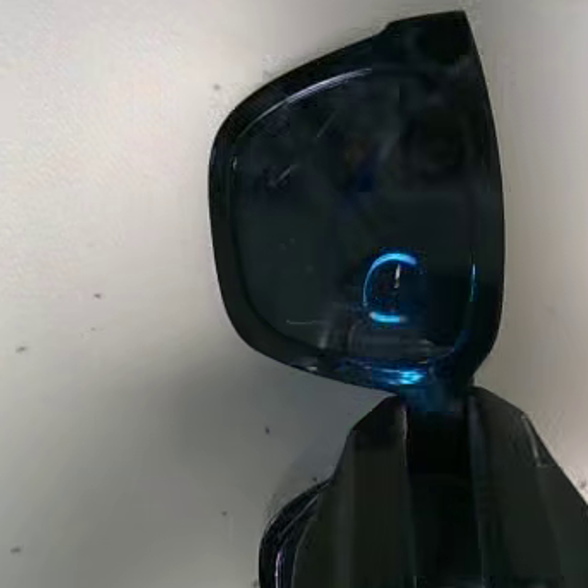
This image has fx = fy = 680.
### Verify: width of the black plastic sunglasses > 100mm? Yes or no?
no

